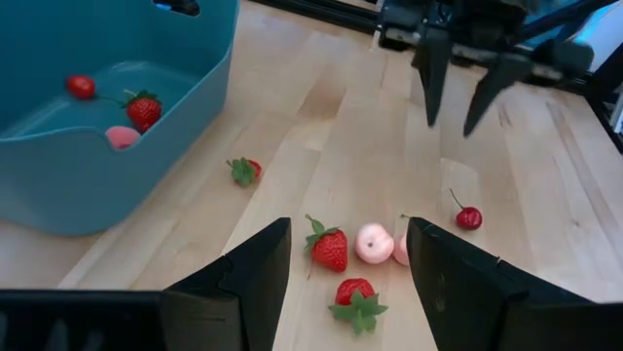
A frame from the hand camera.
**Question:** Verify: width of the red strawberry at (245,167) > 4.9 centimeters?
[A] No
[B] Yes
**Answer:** [A]

